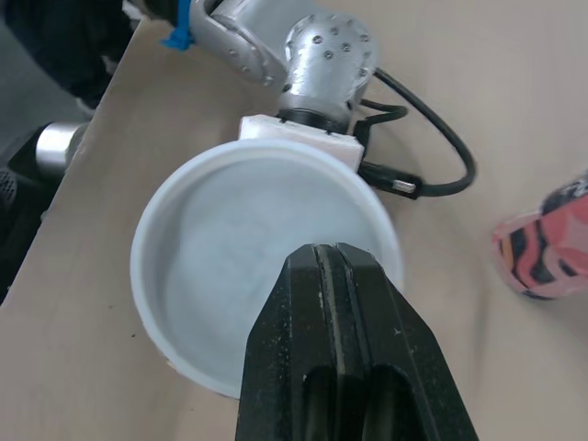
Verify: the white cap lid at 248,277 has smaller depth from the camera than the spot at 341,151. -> yes
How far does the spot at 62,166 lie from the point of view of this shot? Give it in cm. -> About 37.8 cm from the camera.
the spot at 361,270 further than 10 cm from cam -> no
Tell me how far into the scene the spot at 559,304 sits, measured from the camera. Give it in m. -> Close to 0.254 m.
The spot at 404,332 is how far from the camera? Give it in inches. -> The depth is 2.4 in.
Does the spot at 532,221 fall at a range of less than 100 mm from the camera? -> no
